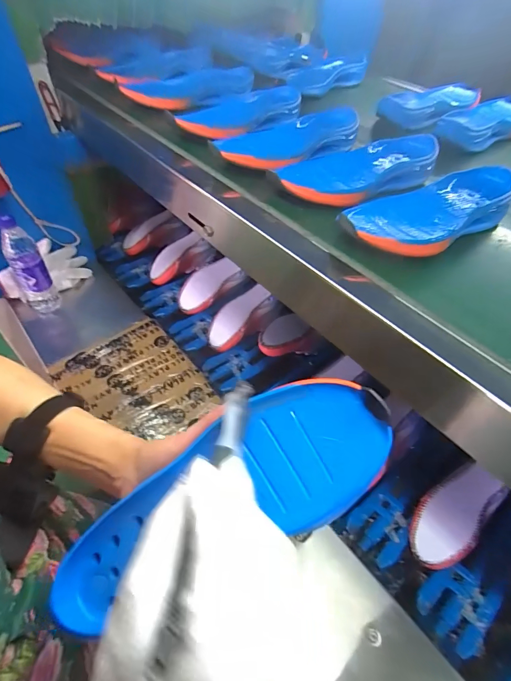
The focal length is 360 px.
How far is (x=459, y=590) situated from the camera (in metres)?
0.554

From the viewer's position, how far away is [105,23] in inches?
28.17

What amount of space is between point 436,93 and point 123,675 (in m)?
0.934

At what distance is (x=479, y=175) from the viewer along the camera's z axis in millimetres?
479

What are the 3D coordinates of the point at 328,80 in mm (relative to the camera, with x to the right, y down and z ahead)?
(157, -559, 774)

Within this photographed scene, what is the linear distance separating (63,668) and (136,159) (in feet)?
2.141

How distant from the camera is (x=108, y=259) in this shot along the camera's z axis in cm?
102.2

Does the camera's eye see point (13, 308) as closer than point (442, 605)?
No

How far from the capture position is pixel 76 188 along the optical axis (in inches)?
33.87

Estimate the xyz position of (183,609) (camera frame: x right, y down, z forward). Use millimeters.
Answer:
(-32, 119, 159)

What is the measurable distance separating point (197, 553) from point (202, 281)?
2.523 feet

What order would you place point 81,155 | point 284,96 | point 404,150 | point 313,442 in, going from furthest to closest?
point 81,155 > point 284,96 > point 404,150 > point 313,442

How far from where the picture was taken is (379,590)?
1.716ft

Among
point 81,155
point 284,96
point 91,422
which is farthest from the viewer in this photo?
point 81,155

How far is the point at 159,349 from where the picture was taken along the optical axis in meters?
0.776

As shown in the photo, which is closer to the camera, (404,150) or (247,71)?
(404,150)

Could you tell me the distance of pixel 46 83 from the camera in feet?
2.324

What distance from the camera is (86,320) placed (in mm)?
894

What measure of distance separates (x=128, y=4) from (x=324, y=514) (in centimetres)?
95.7

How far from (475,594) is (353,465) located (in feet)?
1.668

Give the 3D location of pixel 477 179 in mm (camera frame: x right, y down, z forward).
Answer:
(294, -214, 478)

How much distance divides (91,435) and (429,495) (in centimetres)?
54.8

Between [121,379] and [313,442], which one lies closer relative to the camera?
[313,442]
